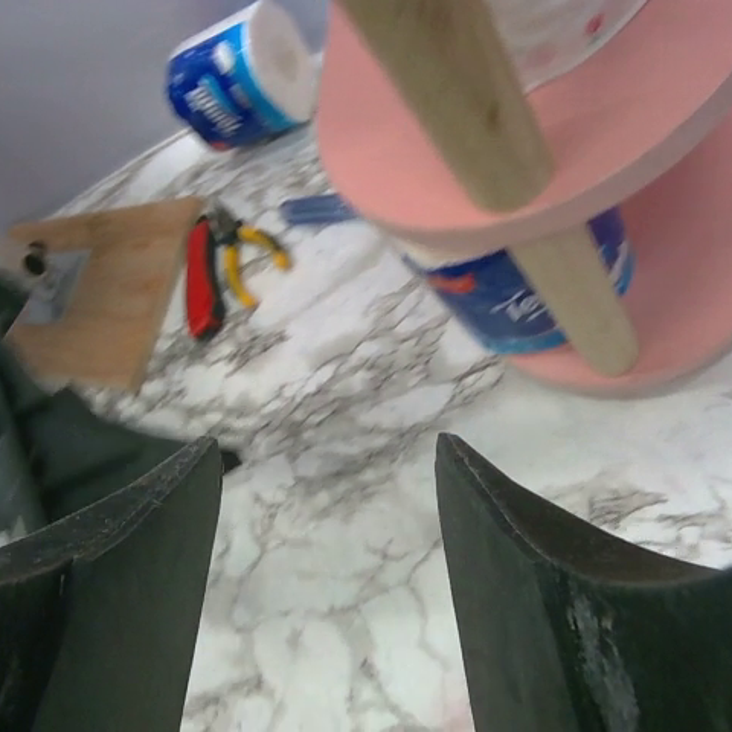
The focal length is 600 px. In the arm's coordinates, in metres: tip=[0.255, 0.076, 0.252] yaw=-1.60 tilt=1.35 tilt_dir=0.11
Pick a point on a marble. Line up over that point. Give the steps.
Marble: at (334, 385)
Where the gripper would land: (568, 558)
Offset right in the picture ≈ -0.156 m
Offset up in the picture ≈ 0.141 m
Picture right, in the arm's axes = (cos(yaw), sin(yaw)) = (cos(-1.60), sin(-1.60)) = (-0.029, -1.000)
Picture up, in the arm's axes = (-sin(yaw), cos(yaw)) = (1.000, -0.029)
Move = offset right × picture right + offset up × picture up = -0.156 × (-0.029, -1.000) + 0.141 × (1.000, -0.029) = (0.146, 0.152) m
Target = tip + move = (0.255, 0.076) + (0.146, 0.152) = (0.401, 0.228) m
Length of the move = √(0.146² + 0.152²) = 0.211 m
Lined up to begin with (within 0.02 m)? 0.211 ≥ 0.02, so no
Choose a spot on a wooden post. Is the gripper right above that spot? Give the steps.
Wooden post: at (439, 49)
Where the gripper would land: (568, 558)
Offset right in the picture ≈ 0.049 m (as if seen from straight overhead; perspective puts the point's pixel left of the landing spot)
Offset up in the picture ≈ 0.085 m
Picture right, in the arm's axes = (cos(yaw), sin(yaw)) = (cos(-1.60), sin(-1.60)) = (-0.029, -1.000)
Picture up, in the arm's axes = (-sin(yaw), cos(yaw)) = (1.000, -0.029)
Move = offset right × picture right + offset up × picture up = 0.049 × (-0.029, -1.000) + 0.085 × (1.000, -0.029) = (0.084, -0.051) m
Target = tip + move = (0.255, 0.076) + (0.084, -0.051) = (0.339, 0.025) m
Length of the move = √(0.084² + (-0.051)²) = 0.098 m
Lined up (within 0.02 m)? 0.098 ≥ 0.02, so no
